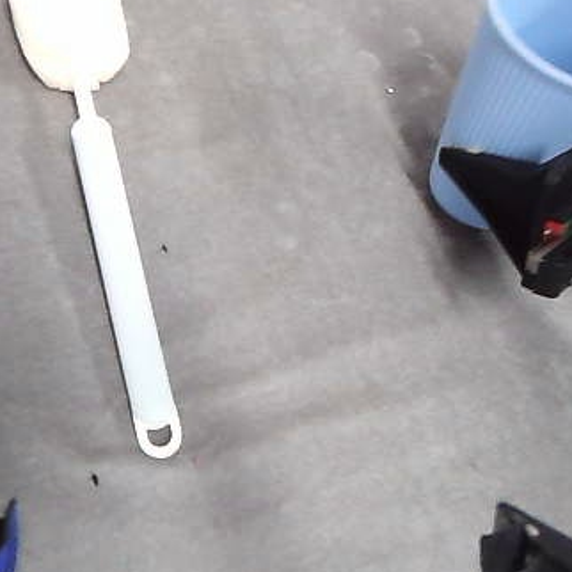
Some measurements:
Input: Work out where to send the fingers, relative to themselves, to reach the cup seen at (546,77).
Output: Right: 12.2 centimetres, then up: 6.8 centimetres, then forward: 24.7 centimetres.
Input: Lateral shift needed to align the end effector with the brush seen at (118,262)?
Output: Left: 6.2 centimetres.
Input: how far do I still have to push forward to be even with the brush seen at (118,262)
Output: About 24.3 centimetres.
